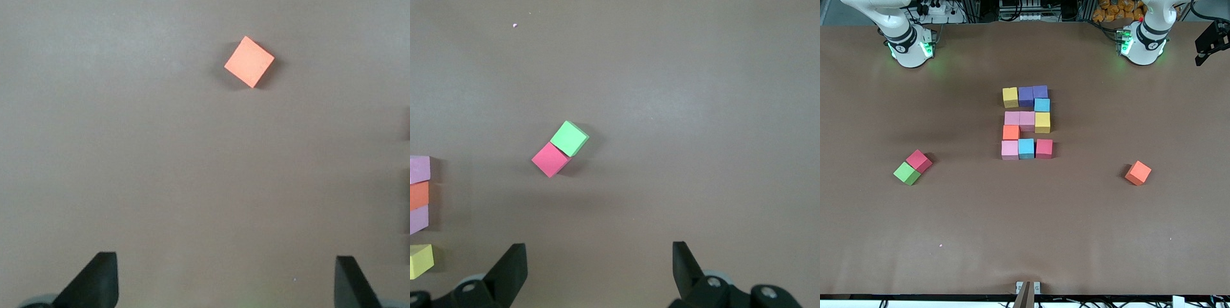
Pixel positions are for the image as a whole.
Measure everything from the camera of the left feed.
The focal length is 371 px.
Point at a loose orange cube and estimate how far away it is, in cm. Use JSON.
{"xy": [250, 61], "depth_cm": 61.0}
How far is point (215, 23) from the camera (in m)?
0.66
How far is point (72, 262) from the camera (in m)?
0.73
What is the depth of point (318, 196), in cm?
70.7
